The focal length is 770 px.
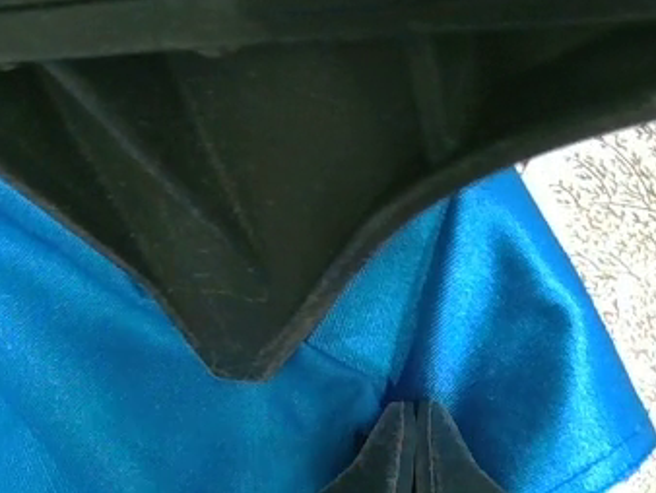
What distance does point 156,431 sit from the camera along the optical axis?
15.4 centimetres

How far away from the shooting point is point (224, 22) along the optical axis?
0.07 meters

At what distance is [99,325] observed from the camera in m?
0.16

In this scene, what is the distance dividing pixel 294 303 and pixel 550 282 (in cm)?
5.6

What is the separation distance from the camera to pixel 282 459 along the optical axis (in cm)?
15.0

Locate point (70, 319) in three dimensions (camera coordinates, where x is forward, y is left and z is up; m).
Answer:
(0.157, 0.050, -0.015)

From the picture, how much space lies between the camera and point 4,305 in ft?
0.52

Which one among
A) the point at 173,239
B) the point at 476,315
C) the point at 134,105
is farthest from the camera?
the point at 476,315

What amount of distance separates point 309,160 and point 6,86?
38 mm

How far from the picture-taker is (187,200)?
106mm

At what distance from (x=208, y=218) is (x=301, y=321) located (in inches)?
0.90

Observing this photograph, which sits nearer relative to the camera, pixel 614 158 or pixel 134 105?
pixel 134 105

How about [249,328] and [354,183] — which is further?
[249,328]

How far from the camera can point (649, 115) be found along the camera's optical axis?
63 millimetres

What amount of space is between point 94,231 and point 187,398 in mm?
50

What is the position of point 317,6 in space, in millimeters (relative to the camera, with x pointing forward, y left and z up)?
(60, 1, 18)

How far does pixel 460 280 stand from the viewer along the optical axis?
0.15 meters

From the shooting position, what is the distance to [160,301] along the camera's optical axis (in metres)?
0.13

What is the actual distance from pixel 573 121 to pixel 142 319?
110mm

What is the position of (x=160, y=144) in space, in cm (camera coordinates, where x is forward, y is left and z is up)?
(9.9, 2.0, 1.2)

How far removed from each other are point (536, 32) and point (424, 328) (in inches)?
3.43

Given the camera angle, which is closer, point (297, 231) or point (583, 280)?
point (297, 231)

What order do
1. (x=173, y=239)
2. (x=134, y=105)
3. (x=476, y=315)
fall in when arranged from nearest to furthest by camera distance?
(x=134, y=105) < (x=173, y=239) < (x=476, y=315)
